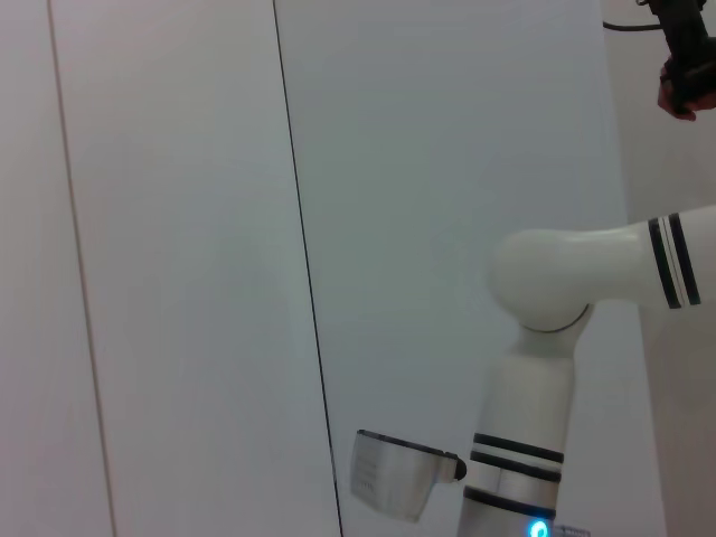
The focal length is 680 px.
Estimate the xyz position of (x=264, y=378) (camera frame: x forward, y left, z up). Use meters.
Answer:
(0.726, 0.092, -0.115)

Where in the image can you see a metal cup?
(392,474)

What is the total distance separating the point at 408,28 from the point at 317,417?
0.499m

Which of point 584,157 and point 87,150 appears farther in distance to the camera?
point 584,157

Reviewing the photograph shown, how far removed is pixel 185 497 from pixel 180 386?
0.091 meters

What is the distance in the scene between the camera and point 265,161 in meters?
0.790

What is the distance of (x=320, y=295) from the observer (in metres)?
0.874

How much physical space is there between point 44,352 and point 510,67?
628 mm

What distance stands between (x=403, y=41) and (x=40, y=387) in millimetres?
617

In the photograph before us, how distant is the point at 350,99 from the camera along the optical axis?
87.3 cm

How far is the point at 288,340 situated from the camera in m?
0.788

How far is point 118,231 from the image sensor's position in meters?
0.524

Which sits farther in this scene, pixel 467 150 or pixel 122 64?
pixel 467 150

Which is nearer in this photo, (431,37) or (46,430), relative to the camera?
(46,430)

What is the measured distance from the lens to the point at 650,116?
1758 mm

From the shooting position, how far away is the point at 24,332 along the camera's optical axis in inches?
16.88

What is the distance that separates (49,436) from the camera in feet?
1.441

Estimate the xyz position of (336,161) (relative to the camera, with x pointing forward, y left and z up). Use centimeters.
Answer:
(87.5, 1.9, 14.1)
